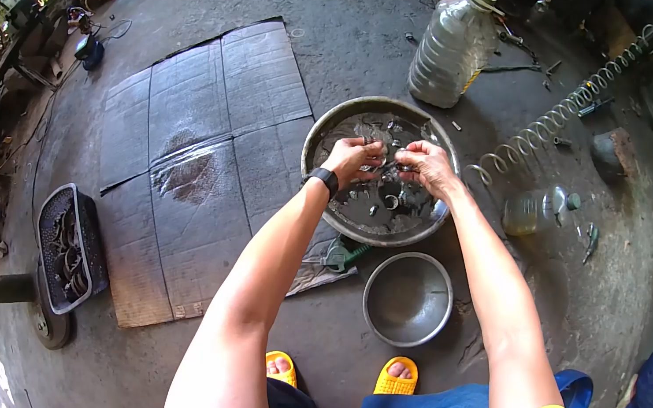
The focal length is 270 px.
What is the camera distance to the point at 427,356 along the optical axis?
518mm

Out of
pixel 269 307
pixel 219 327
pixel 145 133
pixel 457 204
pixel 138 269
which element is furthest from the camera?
pixel 145 133

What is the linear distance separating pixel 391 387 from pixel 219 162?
64.7 centimetres

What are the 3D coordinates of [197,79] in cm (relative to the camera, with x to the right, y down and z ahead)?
(-36.3, -36.1, 64.9)

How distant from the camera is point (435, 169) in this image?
40.6 centimetres

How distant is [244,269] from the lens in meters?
0.247

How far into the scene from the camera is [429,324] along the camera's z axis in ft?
1.652

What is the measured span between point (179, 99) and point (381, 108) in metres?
0.539

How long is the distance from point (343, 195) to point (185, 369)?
43.3 centimetres

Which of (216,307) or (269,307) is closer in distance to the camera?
(216,307)

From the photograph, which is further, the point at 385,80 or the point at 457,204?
the point at 385,80

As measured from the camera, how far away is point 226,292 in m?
0.227

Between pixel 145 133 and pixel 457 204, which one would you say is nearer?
pixel 457 204

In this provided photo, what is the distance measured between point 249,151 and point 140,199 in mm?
324

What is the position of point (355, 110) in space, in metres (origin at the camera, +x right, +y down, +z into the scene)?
(0.063, -0.206, 0.569)

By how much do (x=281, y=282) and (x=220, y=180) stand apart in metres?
0.404

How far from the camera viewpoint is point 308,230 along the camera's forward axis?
33.5 centimetres

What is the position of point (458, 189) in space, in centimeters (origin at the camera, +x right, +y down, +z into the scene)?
(20.0, -2.5, 37.6)

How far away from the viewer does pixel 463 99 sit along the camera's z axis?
64.7 cm

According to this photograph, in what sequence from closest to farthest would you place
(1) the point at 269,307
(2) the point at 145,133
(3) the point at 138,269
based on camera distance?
(1) the point at 269,307
(3) the point at 138,269
(2) the point at 145,133

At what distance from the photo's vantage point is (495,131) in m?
0.628

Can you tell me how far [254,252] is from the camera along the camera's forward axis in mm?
265

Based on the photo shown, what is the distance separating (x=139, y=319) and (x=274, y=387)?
501 millimetres
